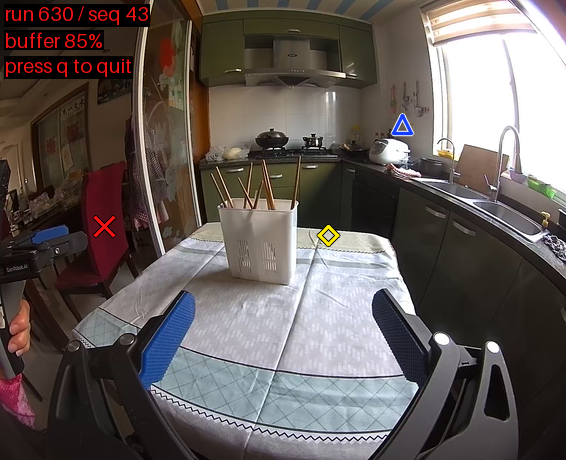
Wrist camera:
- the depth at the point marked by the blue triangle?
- roughly 158.0 centimetres
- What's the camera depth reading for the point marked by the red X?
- roughly 89.9 centimetres
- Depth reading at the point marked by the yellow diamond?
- roughly 62.5 centimetres
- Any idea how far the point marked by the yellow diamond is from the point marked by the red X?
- roughly 113.2 centimetres
